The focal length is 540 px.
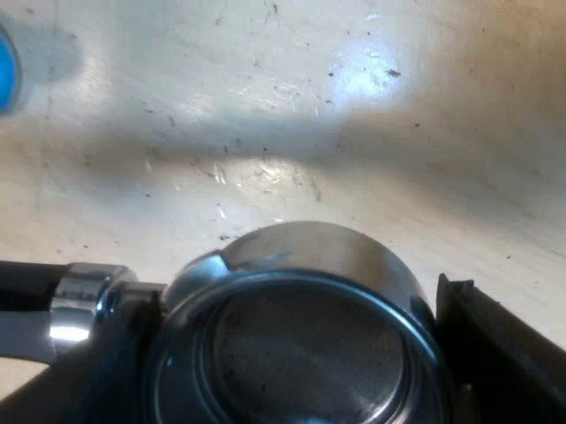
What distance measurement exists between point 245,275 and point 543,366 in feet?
0.17

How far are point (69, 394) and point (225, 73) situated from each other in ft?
0.57

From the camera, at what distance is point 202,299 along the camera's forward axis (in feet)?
0.35

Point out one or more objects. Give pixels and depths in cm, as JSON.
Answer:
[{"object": "bright chrome collar", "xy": [84, 296], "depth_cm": 14.8}, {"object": "holder", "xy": [309, 353], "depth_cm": 12.9}, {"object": "basket", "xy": [309, 256], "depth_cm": 11.1}]

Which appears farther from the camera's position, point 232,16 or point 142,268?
point 142,268

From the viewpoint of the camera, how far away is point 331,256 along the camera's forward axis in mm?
113

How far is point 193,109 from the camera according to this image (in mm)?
233

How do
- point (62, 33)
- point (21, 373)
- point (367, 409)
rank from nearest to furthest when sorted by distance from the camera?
point (367, 409), point (62, 33), point (21, 373)

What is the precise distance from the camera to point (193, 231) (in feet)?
0.83

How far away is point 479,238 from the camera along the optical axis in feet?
0.72

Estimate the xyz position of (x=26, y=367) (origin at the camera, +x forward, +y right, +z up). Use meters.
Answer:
(0.310, -0.151, -0.083)

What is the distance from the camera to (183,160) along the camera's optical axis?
0.24m

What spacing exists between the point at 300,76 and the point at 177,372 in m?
0.14

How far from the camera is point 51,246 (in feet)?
0.91

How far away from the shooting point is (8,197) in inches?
10.79

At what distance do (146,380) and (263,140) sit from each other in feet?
0.47

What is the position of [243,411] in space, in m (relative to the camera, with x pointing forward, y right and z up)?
(0.134, -0.012, -0.047)

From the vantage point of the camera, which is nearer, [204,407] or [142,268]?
[204,407]
